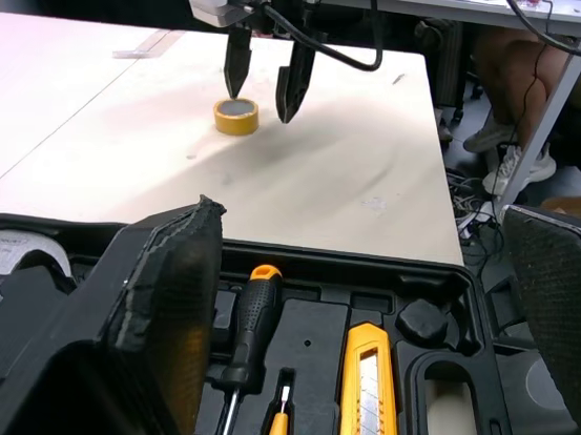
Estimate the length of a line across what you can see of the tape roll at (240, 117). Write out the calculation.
Actual span ~ 4.5 cm
Edges: (214, 117), (257, 117)
Span in the image = 257 - 214 = 43 px
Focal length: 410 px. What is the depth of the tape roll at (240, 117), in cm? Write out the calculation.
Distance from the camera = focal length * actual span / span in the image = 410 * 4.5 / 43 = 42.9 cm
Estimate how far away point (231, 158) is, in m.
0.409
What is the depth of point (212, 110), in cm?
47.6
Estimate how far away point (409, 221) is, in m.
0.363
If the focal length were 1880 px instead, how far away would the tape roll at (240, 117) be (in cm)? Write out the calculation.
Distance from the camera = focal length * actual span / span in the image = 1880 * 4.5 / 43 = 196.7 cm
